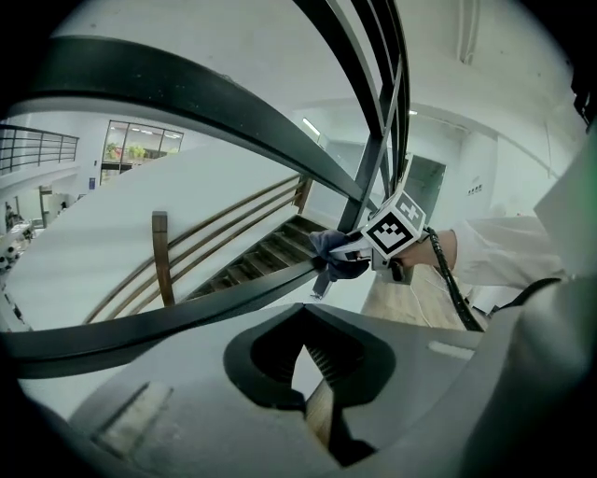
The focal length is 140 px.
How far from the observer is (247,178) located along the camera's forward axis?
1.538 metres

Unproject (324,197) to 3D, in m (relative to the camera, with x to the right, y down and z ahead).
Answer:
(0.671, -1.148, 4.169)

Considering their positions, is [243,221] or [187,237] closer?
[187,237]

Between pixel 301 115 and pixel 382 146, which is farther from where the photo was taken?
pixel 301 115

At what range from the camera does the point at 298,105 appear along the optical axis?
2.263 meters

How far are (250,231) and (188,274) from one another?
925 millimetres

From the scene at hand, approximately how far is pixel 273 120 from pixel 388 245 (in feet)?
0.757

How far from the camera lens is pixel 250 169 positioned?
1.517 m

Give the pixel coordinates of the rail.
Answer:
[169,322]

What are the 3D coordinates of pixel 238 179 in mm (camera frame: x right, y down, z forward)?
(-717, -627, 1456)

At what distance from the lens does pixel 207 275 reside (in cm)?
151.8

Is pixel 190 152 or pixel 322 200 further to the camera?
pixel 322 200

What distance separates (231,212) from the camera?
1539 millimetres

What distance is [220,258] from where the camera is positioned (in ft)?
5.262

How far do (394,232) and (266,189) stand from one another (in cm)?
180.3

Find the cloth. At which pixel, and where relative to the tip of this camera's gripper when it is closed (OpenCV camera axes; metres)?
(348, 270), offset (0.102, 0.030, 0.212)

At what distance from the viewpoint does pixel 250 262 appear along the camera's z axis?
1713mm

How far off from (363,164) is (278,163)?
174.0 cm

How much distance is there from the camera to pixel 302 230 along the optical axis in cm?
207.7
